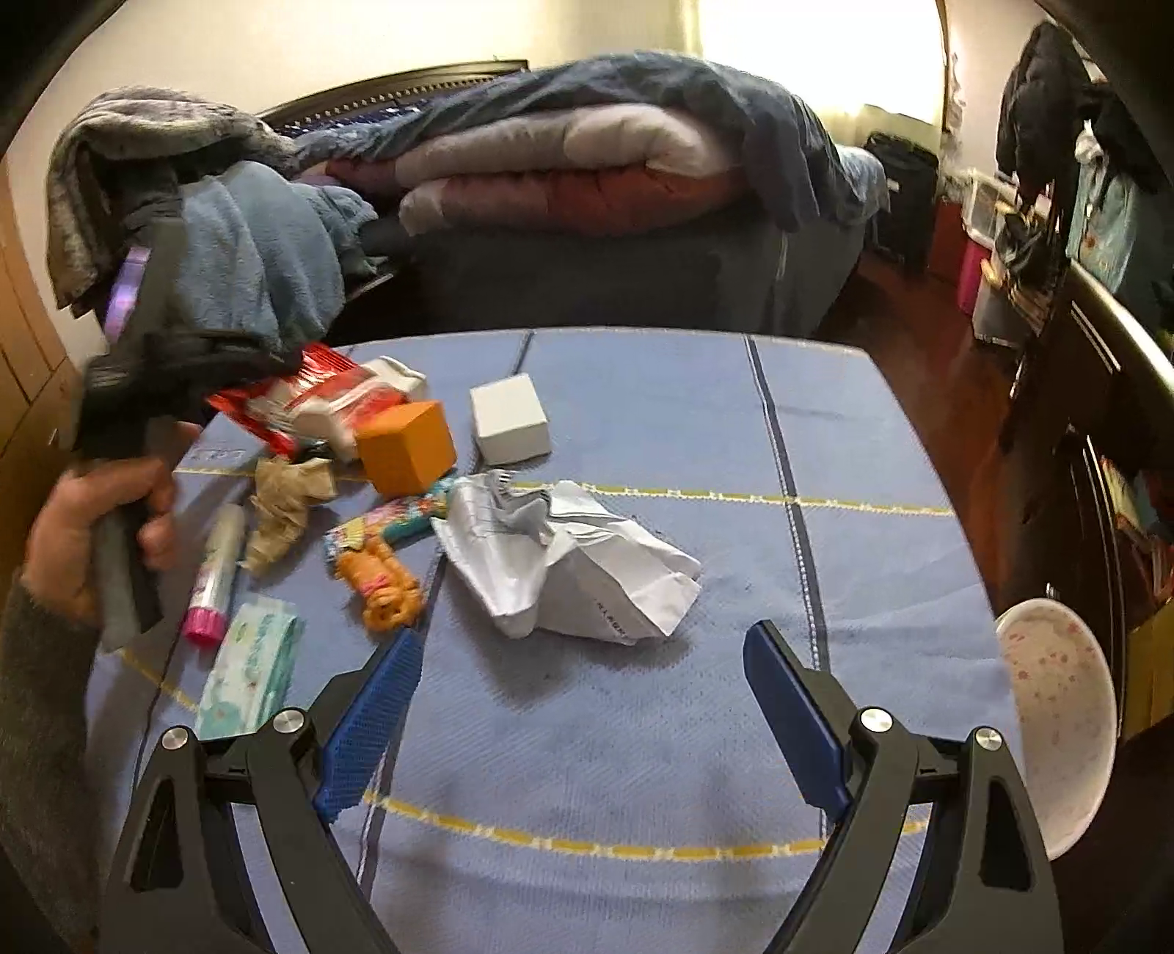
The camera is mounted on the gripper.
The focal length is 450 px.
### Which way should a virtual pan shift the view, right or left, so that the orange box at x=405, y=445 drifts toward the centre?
Left

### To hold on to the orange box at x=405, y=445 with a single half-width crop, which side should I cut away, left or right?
Right

